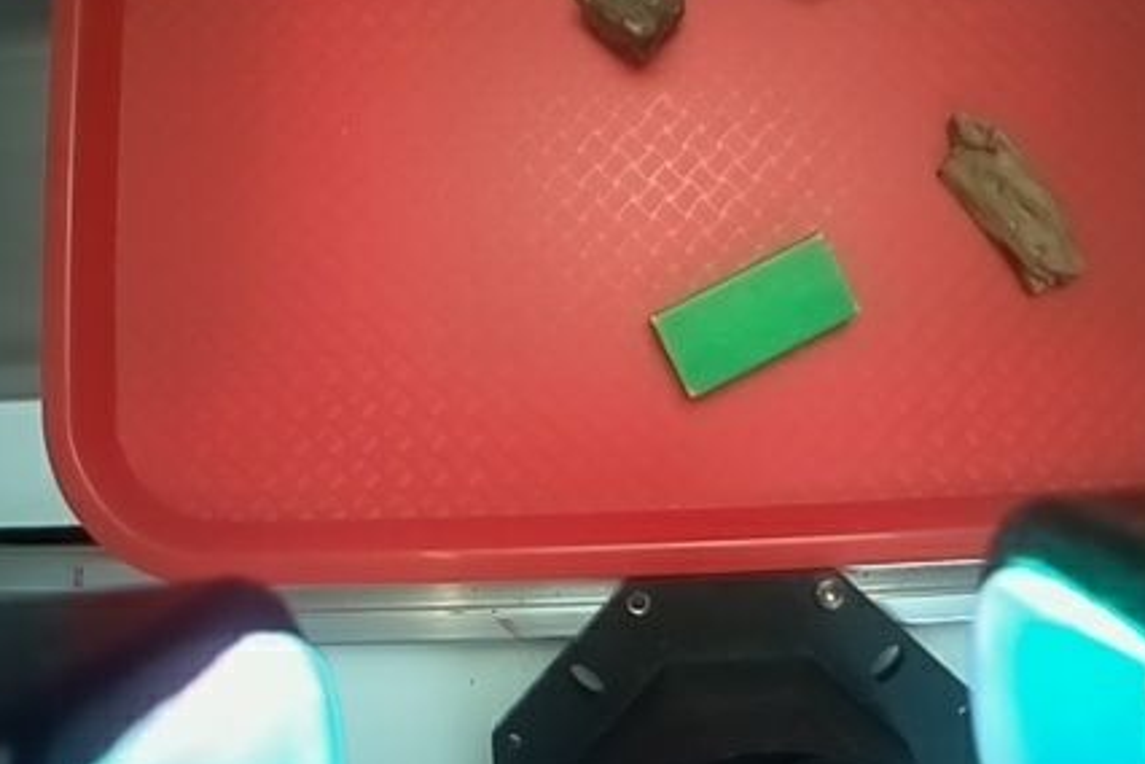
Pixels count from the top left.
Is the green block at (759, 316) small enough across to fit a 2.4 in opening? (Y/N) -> Y
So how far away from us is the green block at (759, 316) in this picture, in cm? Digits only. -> 28.8
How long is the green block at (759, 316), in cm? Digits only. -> 6.3
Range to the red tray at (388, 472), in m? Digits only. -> 0.289
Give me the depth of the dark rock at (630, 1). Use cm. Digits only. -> 27.8
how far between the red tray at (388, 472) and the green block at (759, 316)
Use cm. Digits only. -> 13.1
